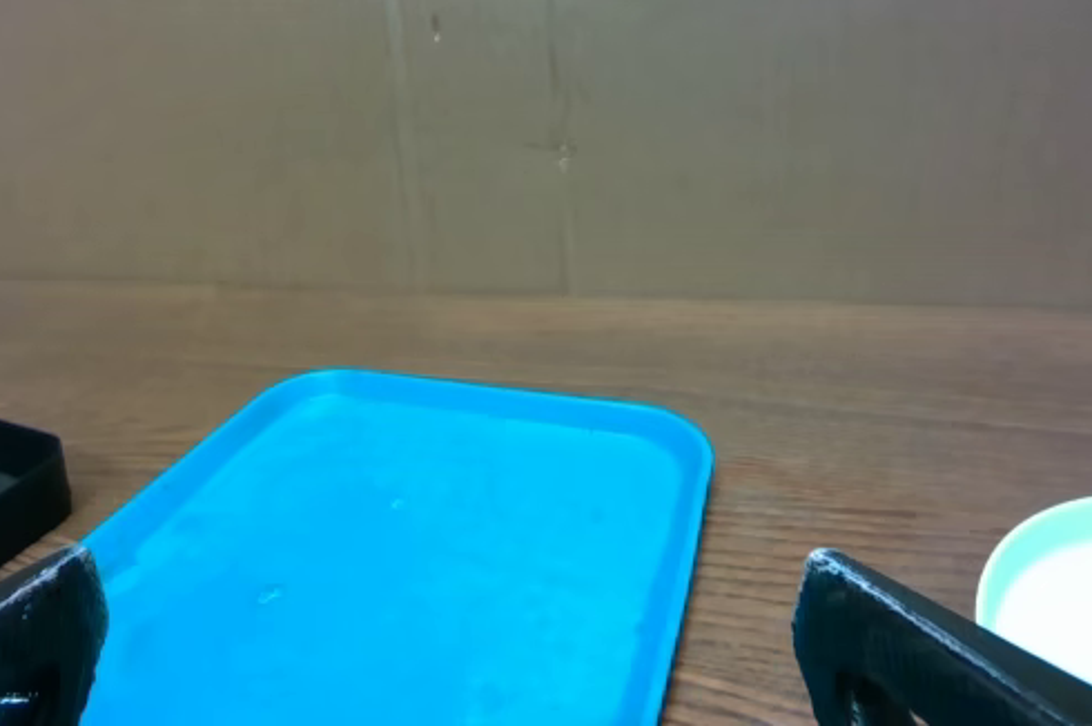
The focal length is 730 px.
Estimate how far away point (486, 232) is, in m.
0.66
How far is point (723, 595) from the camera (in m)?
0.32
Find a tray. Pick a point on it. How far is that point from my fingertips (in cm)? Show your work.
Where the fingertips would meet: at (444, 588), depth ≈ 9.5 cm
Tray: at (400, 560), depth ≈ 36.3 cm
Forward = object depth - fingertip depth = 36.3 - 9.5 = 26.8 cm
Right of the fingertips ≈ -2.3 cm
Down from the fingertips ≈ 8.5 cm
Distance = √(forward² + right² + down²) = √(26.8² + (-2.3)² + 8.5²) = 28.2 cm
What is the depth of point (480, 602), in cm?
33.1
